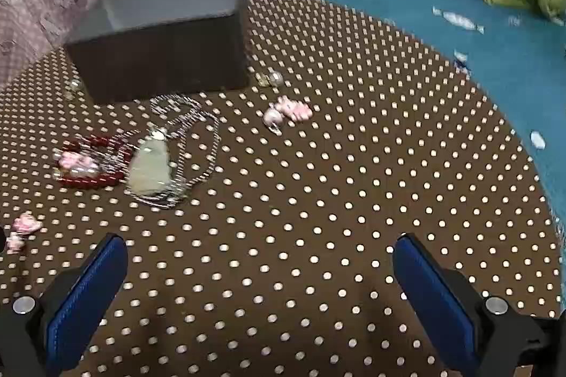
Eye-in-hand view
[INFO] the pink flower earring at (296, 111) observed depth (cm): 23
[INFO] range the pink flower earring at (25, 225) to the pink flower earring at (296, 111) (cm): 21
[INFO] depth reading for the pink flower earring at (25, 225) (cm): 19
